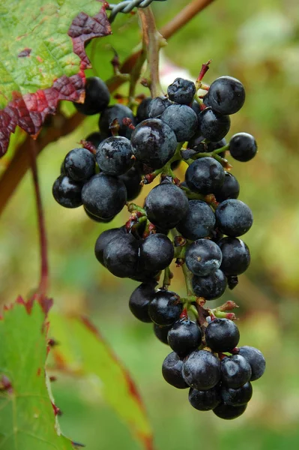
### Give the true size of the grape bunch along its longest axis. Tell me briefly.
I'd put the grape bunch at 108 millimetres.

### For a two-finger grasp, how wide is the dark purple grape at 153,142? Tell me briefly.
It measures about 14 millimetres.

